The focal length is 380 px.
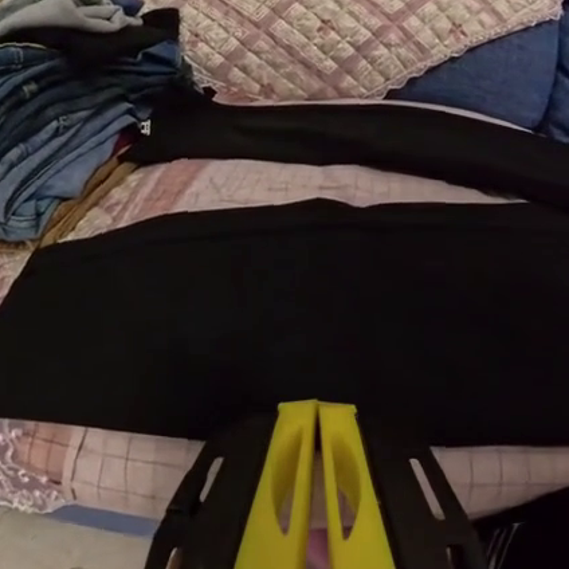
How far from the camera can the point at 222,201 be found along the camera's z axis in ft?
1.72

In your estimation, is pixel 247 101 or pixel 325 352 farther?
pixel 247 101

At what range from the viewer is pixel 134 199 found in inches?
22.81

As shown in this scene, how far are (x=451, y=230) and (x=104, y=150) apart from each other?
600 mm

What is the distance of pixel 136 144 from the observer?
2.375 feet

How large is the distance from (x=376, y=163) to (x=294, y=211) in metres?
0.23

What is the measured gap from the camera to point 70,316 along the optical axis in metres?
0.37

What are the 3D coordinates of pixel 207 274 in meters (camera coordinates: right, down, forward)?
(-0.078, -0.012, 0.389)

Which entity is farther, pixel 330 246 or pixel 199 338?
pixel 330 246

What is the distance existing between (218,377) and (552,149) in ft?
2.75

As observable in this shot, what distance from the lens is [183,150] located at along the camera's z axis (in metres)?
0.69

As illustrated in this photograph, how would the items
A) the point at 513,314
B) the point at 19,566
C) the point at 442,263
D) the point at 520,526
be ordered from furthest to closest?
the point at 19,566 → the point at 442,263 → the point at 513,314 → the point at 520,526

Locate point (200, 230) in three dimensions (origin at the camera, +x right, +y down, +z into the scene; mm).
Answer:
(-97, -66, 446)

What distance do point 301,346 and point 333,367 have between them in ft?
0.11

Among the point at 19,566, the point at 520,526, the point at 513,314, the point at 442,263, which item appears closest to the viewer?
the point at 520,526

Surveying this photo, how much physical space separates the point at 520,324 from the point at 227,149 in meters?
0.55

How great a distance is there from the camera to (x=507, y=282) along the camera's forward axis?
362 millimetres

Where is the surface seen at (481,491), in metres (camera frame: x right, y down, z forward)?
(0.145, 0.144, 0.221)

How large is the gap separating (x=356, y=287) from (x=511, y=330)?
153mm

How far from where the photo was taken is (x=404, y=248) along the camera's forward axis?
1.324 feet

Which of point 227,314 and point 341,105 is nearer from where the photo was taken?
point 227,314

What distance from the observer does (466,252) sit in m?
0.40

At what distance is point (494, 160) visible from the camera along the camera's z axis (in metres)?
0.59
